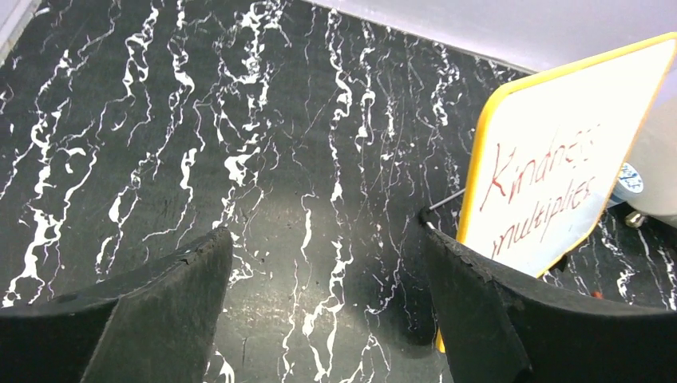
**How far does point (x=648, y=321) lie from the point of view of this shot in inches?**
1.7

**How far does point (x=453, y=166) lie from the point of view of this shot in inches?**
20.5

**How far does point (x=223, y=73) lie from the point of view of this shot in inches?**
17.9

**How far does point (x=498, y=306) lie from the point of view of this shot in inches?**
3.2

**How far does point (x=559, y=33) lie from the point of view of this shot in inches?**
26.2

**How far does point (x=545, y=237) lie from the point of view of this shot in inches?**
15.6

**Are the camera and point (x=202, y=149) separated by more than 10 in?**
yes

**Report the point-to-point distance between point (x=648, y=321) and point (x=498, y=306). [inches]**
1.6

